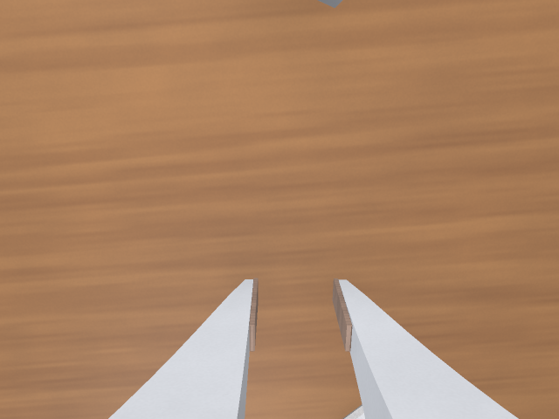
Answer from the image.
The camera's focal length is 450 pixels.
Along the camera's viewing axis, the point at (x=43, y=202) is 17.3 centimeters out.
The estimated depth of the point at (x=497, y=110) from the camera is 16.5 centimeters.
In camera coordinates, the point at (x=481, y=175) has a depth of 17.2 centimeters.
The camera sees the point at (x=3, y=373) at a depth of 19.5 centimeters.
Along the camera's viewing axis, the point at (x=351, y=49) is 15.8 centimeters out.
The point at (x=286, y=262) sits 18.2 centimeters from the camera.
